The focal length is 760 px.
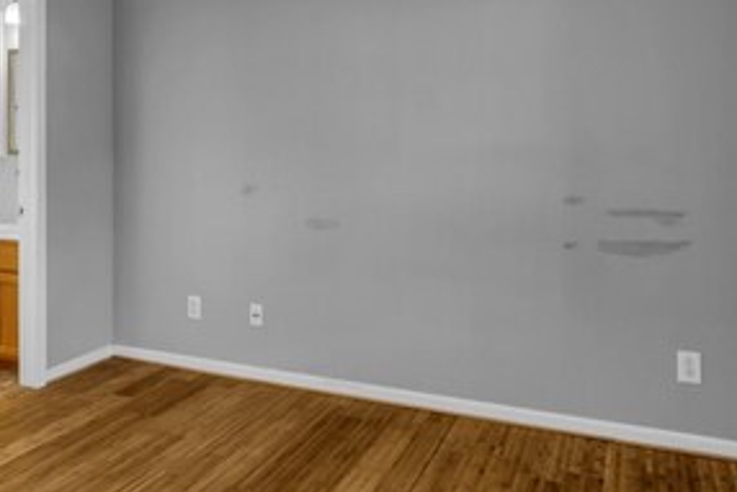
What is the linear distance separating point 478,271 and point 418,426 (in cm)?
77

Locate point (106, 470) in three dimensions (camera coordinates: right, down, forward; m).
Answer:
(-1.09, 0.91, 3.19)

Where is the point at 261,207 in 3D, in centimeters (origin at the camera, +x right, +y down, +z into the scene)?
(-61, -22, 420)

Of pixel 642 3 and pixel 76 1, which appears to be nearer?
pixel 642 3

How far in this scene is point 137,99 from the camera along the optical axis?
4.38 meters

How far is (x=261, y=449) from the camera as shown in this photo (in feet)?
11.4

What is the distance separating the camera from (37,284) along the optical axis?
13.1 ft

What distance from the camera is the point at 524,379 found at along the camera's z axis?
151 inches

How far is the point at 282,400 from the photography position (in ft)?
13.3

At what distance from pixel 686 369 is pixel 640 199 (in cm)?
74

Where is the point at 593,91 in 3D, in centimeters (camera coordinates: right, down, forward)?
(100, -71, 353)

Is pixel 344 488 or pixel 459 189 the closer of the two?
pixel 344 488

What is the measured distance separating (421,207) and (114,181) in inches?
75.2

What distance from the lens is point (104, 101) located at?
4343mm

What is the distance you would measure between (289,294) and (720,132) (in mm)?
2202

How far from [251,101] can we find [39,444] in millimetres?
2004

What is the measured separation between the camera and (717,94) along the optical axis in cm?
337

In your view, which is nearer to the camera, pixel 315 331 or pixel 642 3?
pixel 642 3

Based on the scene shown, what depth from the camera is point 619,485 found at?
3291 millimetres

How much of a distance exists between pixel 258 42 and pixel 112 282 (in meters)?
1.72

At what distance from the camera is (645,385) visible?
365 cm
